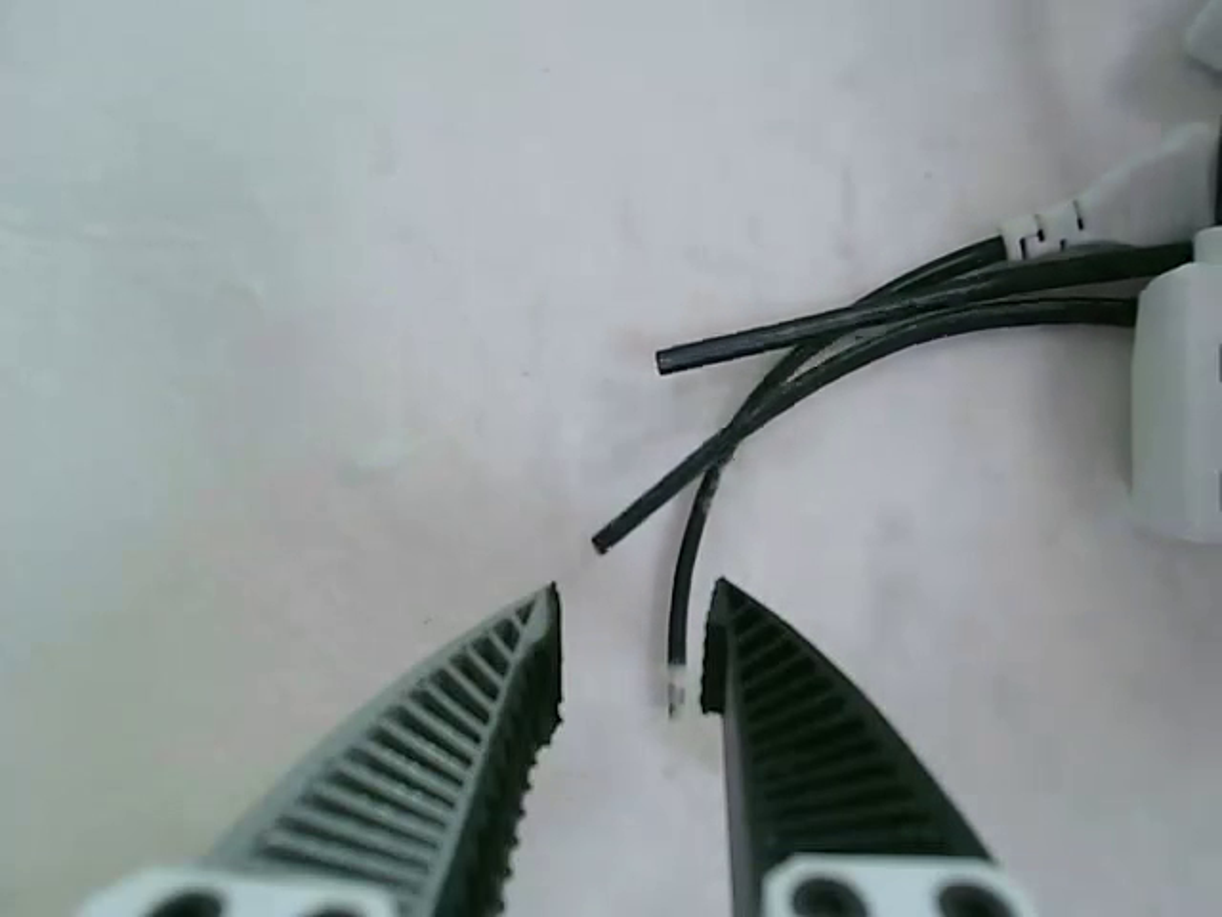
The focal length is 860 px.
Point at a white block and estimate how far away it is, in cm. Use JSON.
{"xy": [1177, 402], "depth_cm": 15.0}
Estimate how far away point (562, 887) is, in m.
0.17
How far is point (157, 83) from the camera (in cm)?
21.4
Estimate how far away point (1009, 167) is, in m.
0.17
